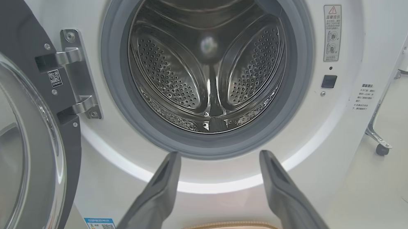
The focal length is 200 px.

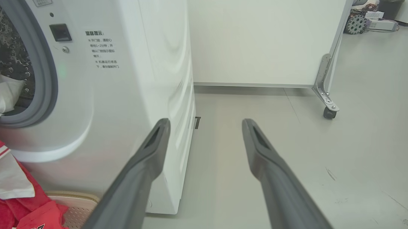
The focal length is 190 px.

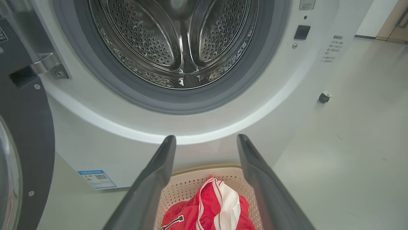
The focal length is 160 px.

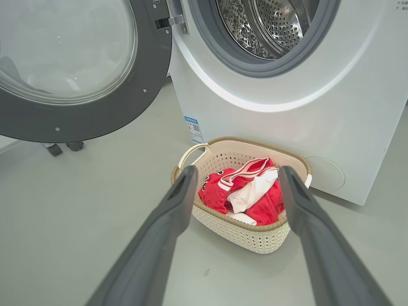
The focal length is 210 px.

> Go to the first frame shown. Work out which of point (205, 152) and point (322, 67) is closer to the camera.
Looking at point (205, 152) and point (322, 67), what sits nearer the lens is point (322, 67).
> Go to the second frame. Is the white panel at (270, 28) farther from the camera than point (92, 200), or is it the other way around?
Checking the white panel at (270, 28) against point (92, 200), the farther from the camera turns out to be the white panel at (270, 28).
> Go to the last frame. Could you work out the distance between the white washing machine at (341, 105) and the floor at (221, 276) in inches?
The real-world distance between the white washing machine at (341, 105) and the floor at (221, 276) is approximately 16.5 inches.
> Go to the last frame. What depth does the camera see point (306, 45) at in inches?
Point (306, 45) lies at roughly 14.4 inches from the camera.
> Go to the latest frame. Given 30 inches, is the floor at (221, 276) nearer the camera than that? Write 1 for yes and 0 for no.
1
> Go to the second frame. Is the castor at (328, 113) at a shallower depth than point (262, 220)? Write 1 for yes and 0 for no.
0
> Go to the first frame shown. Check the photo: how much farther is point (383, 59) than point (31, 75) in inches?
From the viewpoint, point (383, 59) is farther than point (31, 75) by approximately 1.9 inches.
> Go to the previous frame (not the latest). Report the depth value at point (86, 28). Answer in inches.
Judging by eye, point (86, 28) is 8.4 inches from the camera.
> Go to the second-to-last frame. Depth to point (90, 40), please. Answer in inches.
The estimated depth of point (90, 40) from the camera is 8.7 inches.
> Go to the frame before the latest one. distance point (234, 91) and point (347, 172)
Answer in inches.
The actual distance between point (234, 91) and point (347, 172) is close to 25.4 inches.
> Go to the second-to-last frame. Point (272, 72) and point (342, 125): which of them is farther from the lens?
Between point (272, 72) and point (342, 125), the one lying at greater depth is point (342, 125).
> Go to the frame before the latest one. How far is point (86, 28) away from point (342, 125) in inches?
As the crow flies, point (86, 28) to point (342, 125) is 42.8 inches.
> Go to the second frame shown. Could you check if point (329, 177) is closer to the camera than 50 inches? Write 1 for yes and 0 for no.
1
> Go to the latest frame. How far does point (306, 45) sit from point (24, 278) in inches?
Measured in 3D, the distance from point (24, 278) to point (306, 45) is 32.3 inches.
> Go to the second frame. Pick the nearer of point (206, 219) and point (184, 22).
Point (206, 219) and point (184, 22) differ in depth, and the closer of them is point (206, 219).
